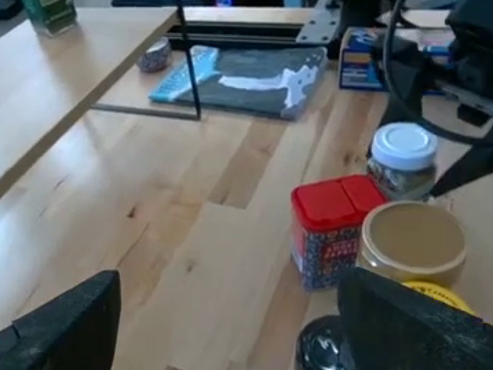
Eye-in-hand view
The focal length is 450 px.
Relative to the gold-lidded jar seen at (x=412, y=240), is the camera's pointing error a leftward one?
(a) yes
(b) no
-> (a)
Which direction, right or left, in the camera's frame, would you tell someone to slide the gold-lidded jar seen at (x=412, y=240) so it sits level with the gripper side to side?
(a) right
(b) left
-> (b)
